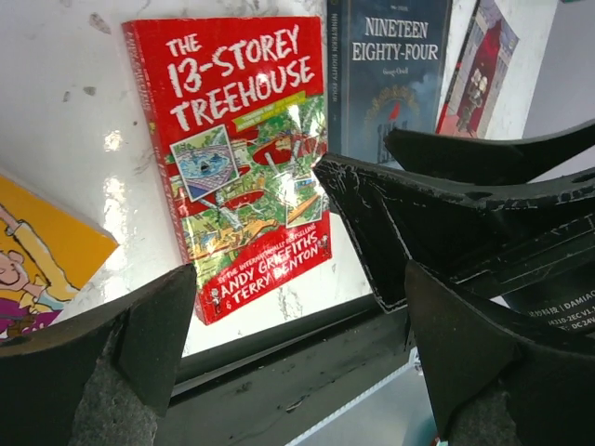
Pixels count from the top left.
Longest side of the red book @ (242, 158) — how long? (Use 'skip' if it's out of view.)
Around 0.197 metres long.
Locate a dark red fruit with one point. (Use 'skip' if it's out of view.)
skip
